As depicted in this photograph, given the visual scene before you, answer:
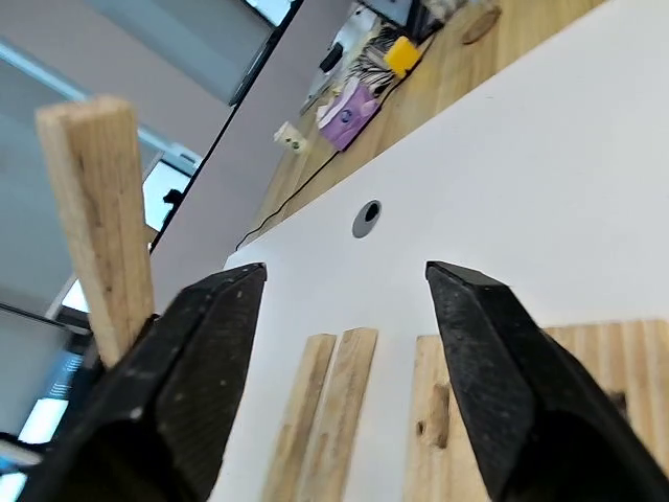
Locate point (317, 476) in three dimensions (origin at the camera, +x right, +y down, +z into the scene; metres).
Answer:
(-0.021, 0.186, 0.277)

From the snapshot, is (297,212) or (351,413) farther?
(297,212)

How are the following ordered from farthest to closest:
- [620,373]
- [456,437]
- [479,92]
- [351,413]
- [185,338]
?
[479,92], [351,413], [456,437], [620,373], [185,338]

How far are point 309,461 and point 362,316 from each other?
14.5cm

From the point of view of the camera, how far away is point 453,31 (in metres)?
0.544

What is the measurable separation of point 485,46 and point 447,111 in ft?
0.432

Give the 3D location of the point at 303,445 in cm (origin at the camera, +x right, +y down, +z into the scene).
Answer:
(-3.6, 17.6, 30.7)

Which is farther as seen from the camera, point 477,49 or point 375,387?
point 477,49

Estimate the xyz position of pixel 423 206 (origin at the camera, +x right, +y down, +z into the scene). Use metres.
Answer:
(0.092, -0.063, 0.352)

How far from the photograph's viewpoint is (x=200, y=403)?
0.203 ft

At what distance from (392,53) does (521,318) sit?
0.685m

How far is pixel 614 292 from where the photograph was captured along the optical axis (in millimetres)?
176

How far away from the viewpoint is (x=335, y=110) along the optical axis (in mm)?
651

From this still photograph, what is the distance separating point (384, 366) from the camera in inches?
11.17

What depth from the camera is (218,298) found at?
70 millimetres

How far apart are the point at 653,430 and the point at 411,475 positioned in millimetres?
124

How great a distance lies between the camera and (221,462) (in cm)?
7.1

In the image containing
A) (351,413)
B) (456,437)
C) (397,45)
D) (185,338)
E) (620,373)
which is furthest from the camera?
(397,45)

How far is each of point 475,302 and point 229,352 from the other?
0.186 feet

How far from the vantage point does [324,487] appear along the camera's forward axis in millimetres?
266

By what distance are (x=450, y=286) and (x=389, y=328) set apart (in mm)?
223

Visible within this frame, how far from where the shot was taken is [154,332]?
62mm

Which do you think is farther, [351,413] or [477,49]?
[477,49]
